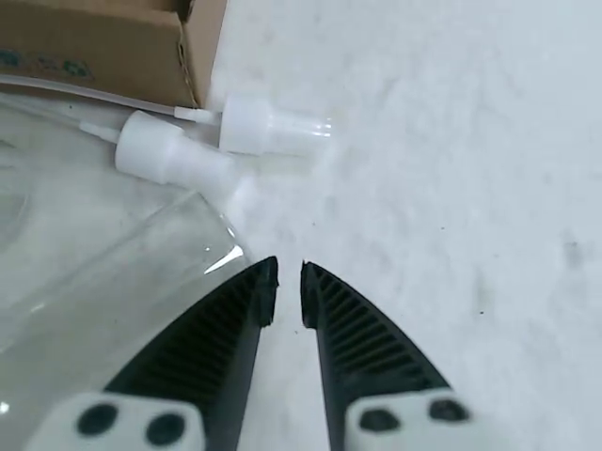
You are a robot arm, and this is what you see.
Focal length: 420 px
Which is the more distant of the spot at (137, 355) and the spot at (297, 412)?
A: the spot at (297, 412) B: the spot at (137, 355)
A
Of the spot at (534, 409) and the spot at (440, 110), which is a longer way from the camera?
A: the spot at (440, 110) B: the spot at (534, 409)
A
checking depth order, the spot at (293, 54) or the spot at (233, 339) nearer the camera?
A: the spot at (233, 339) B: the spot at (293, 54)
A
